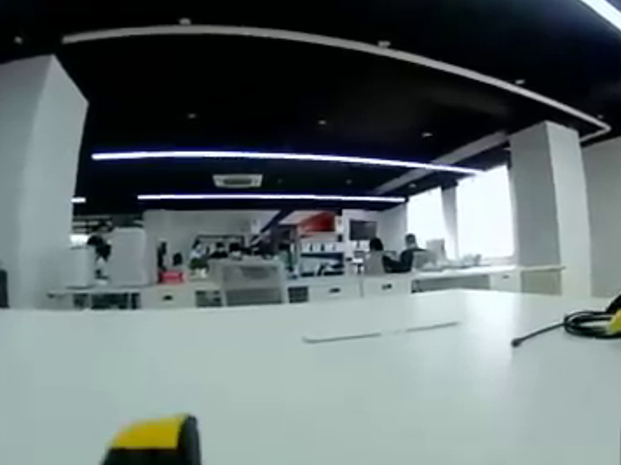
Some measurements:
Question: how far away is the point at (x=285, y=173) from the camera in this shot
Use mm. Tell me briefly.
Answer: From where the picture was taken, the point at (x=285, y=173) is about 6016 mm away.

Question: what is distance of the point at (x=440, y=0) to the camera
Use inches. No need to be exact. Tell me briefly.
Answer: Seen from the camera, the point at (x=440, y=0) lies at a depth of 90 in.

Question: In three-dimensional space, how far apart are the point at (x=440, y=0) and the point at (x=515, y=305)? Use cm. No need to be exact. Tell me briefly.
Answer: The estimated distance from the point at (x=515, y=305) to the point at (x=440, y=0) is 252 cm.

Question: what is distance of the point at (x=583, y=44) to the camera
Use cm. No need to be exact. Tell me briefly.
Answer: In camera coordinates, the point at (x=583, y=44) has a depth of 236 cm.

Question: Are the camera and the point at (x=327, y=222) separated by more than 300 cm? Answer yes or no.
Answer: yes

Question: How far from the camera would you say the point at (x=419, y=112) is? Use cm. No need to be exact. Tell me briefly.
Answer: The range from the camera to the point at (x=419, y=112) is 421 cm.

